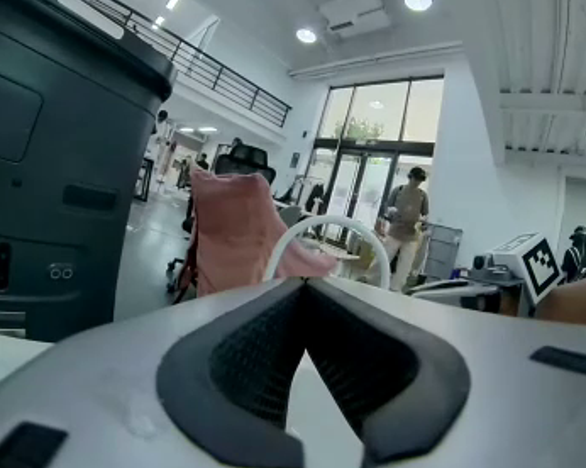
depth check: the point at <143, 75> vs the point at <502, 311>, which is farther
point at <143, 75>
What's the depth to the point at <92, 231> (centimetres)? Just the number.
46.3
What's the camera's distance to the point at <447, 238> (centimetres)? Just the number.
401.6
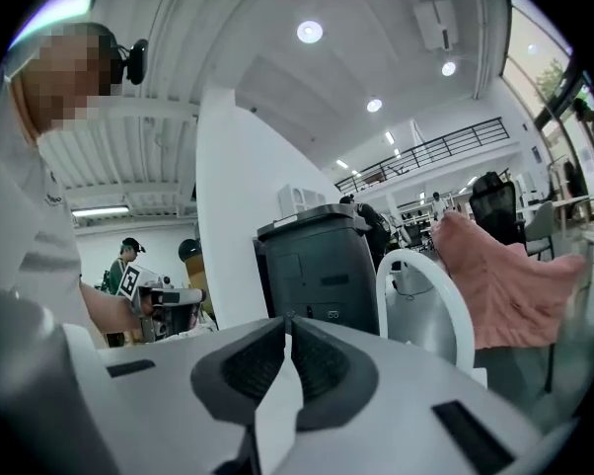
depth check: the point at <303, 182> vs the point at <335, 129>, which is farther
point at <335, 129>
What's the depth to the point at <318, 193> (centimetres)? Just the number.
281.3
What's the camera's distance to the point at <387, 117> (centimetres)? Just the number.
386.3
